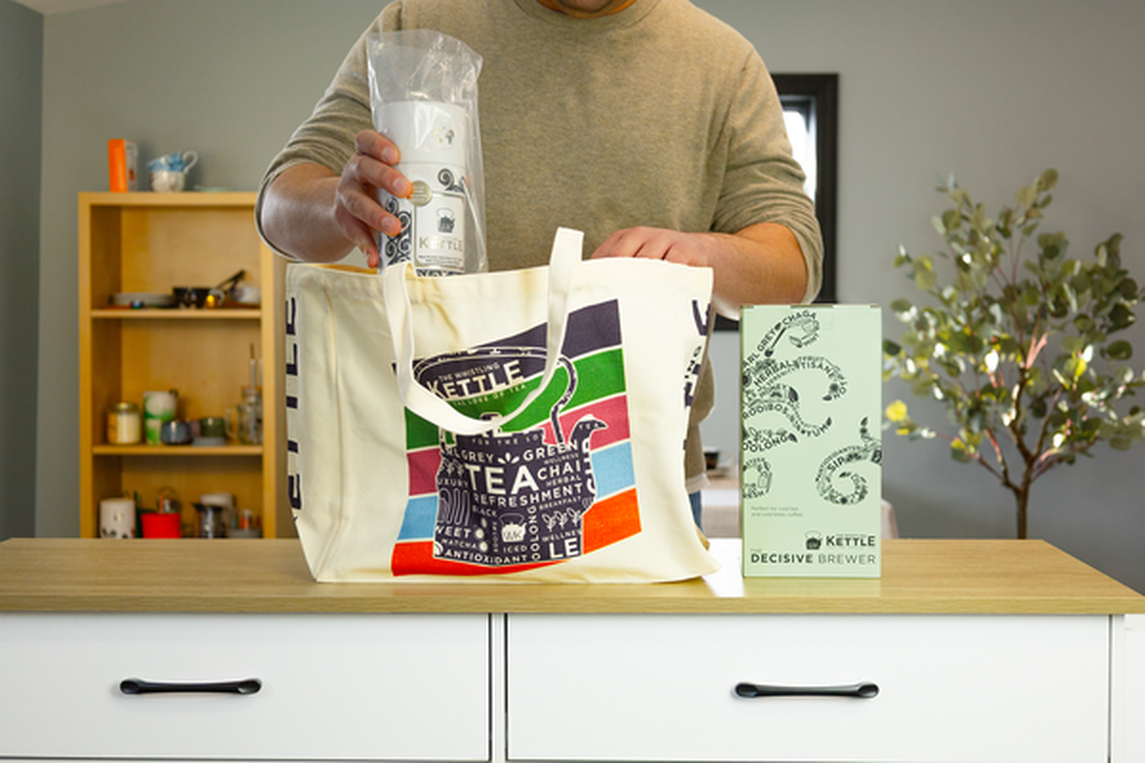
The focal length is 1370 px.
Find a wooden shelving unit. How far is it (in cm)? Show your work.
Position in the image: (178, 350)
Edge pixels: (163, 193), (189, 525)
Apparent span = sqrt((189 - 163)^2 + (525 - 193)^2) = 333 px
Real span ≈ 92.3 cm
Depth = focal length * real span / apparent span = 1370 * 92.3 / 333 = 379.7 cm
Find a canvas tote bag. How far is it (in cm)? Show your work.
Position in the image: (497, 420)
Edge pixels: (287, 424), (687, 416)
Apparent span = sqrt((687 - 287)^2 + (424 - 416)^2) = 400 px
Real span ≈ 33.8 cm
Depth = focal length * real span / apparent span = 1370 * 33.8 / 400 = 115.8 cm
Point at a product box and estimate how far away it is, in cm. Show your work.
Position in the image: (811, 441)
Edge pixels: (810, 306), (811, 577)
Apparent span = sqrt((811 - 810)^2 + (577 - 306)^2) = 271 px
Real span ≈ 23.8 cm
Depth = focal length * real span / apparent span = 1370 * 23.8 / 271 = 120.3 cm
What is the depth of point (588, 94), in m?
1.536
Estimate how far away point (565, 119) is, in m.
1.538
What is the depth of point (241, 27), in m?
3.860
